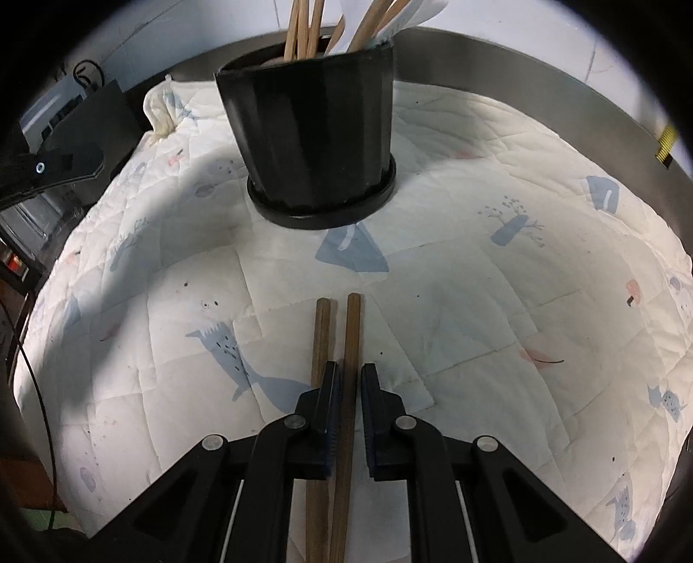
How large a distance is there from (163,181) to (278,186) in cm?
19.0

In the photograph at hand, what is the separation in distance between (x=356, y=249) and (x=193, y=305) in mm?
110

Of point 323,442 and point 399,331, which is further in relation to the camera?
point 399,331

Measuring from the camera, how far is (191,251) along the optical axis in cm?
17.0

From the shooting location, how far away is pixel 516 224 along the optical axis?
0.162 metres

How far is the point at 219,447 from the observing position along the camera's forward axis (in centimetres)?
6.4

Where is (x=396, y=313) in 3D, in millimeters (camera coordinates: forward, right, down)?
(140, 26, 8)

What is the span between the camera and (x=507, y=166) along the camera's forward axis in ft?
0.618

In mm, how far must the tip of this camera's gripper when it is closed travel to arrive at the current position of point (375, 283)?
51

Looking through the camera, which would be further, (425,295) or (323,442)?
(425,295)

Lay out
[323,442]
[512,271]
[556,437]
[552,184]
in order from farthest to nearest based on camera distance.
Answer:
[552,184] → [512,271] → [556,437] → [323,442]

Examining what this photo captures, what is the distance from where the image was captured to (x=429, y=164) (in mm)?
195

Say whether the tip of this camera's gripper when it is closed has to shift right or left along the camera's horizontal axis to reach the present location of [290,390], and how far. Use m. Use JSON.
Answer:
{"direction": "left", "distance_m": 0.030}

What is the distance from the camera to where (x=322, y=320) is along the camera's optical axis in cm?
13.7

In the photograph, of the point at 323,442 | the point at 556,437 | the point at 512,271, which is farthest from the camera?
the point at 512,271

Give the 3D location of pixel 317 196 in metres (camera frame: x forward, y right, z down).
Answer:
(0.149, -0.018, -0.061)

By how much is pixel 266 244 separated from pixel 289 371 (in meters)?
0.085

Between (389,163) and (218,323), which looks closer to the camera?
(218,323)

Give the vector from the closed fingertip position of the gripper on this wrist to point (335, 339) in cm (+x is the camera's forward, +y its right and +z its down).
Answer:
(0.6, -0.7, -1.6)

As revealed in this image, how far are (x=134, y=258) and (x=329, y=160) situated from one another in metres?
0.186

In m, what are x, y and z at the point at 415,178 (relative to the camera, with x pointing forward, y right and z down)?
(0.187, 0.052, -0.094)

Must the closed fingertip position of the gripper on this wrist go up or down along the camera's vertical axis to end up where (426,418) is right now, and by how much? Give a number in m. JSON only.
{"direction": "down", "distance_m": 0.021}

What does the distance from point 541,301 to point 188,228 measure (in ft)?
0.860

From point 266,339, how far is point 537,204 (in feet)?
0.747

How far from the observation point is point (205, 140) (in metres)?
0.250

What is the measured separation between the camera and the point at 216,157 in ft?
0.739

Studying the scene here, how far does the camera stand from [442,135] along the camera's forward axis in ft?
0.670
